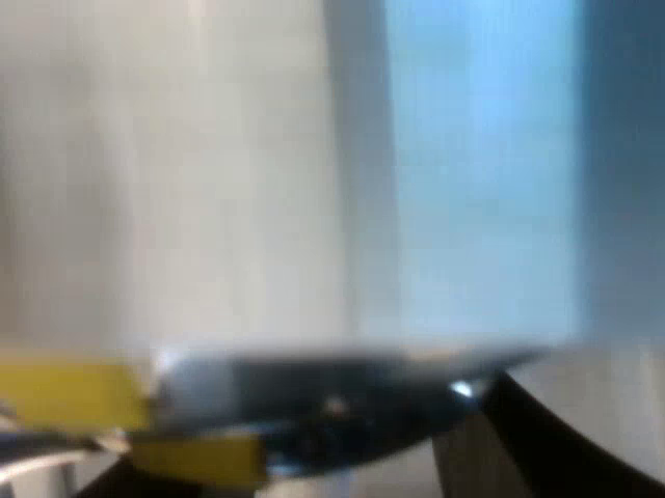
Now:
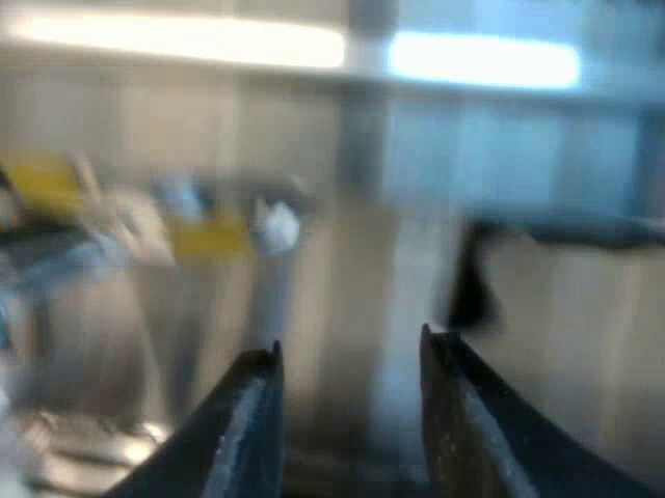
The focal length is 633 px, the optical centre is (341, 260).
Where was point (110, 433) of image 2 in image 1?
out of view
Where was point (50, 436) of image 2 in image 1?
out of view
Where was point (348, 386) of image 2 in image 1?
out of view
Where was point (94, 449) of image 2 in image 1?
out of view
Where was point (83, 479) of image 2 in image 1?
out of view
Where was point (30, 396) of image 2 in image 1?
out of view
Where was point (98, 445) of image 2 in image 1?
out of view
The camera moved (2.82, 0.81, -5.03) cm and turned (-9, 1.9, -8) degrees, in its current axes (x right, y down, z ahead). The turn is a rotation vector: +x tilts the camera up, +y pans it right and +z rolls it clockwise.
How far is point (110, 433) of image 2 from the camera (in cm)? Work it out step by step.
Same point in image 1: out of view, so can't triangulate
Depth by eye ≈ 26.1 cm
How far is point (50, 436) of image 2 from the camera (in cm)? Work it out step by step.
Same point in image 1: out of view, so can't triangulate
Depth by eye ≈ 25.8 cm
